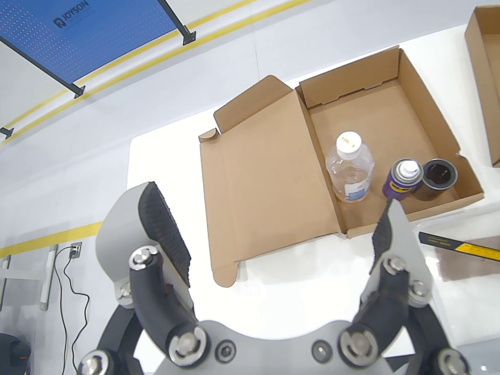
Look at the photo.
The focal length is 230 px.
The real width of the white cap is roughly 3.0 cm.
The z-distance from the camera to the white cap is 27.3 cm.
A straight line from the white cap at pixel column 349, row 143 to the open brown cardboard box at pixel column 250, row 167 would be 25.4 cm long.
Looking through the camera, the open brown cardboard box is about 48.0 cm away.
